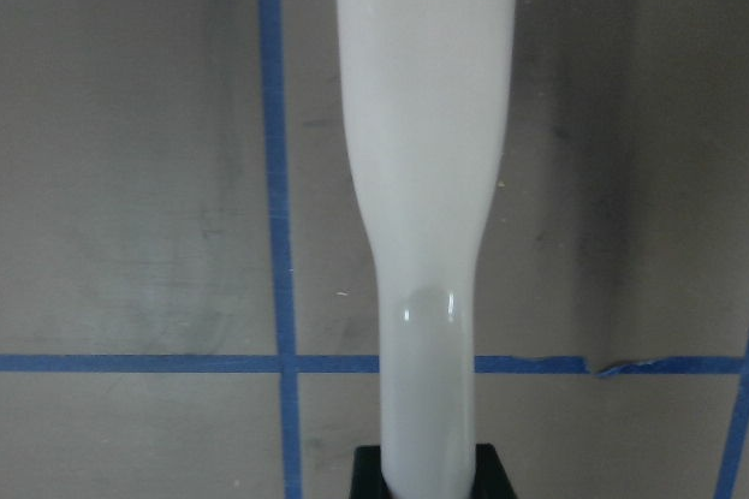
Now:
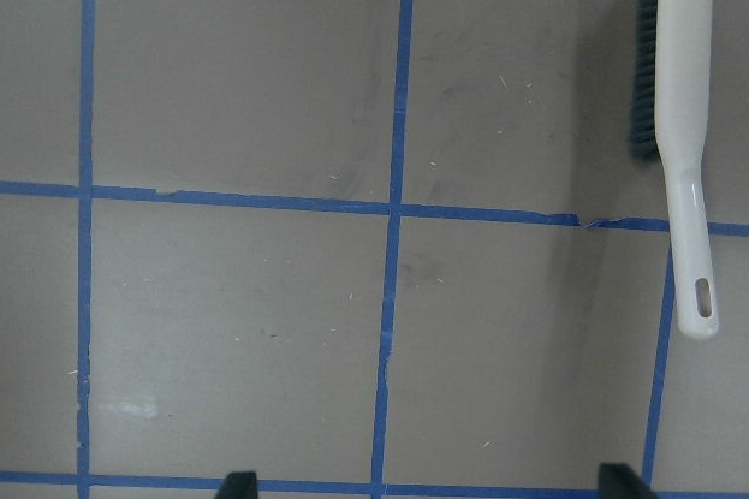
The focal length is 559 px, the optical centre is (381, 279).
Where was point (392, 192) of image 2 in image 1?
[281, 340]
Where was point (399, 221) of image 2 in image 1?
[297, 380]
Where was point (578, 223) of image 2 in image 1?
[586, 369]
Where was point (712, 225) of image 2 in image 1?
out of view
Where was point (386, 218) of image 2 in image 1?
[276, 376]
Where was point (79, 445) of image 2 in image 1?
out of view
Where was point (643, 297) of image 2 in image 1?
[689, 468]
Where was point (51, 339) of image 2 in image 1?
out of view
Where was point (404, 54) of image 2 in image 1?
[273, 120]
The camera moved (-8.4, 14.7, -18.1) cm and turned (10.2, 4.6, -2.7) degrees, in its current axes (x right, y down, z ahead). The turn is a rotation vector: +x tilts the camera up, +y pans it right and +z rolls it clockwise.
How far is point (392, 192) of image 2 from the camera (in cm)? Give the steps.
In image 1: (281, 340)
Lens distortion: small
Without the rotation = (281, 340) rotated by (-10.2, -4.6, 2.7) degrees = (224, 440)
Parallax in y = 440 − 192 = 248 px
Pixels from centre = 440 − 279 = 161 px
Depth = (focal length × move down − pixels from centre × move ahead) / parallax = (559 × 14.7 − 161 × (-18.1)) / 248 = (8217.3 − (-2914.1)) / 248 = 11131.4 / 248 = 44.9 cm
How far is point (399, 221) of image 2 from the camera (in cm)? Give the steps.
In image 1: (297, 380)
Lens distortion: small
Without the rotation = (297, 380) rotated by (-10.2, -4.6, 2.7) degrees = (237, 484)
Parallax in y = 484 − 221 = 263 px
Pixels from centre = 484 − 279 = 205 px
Depth = (focal length × move down − pixels from centre × move ahead) / parallax = (559 × 14.7 − 205 × (-18.1)) / 263 = (8217.3 − (-3710.5)) / 263 = 11927.8 / 263 = 45.4 cm
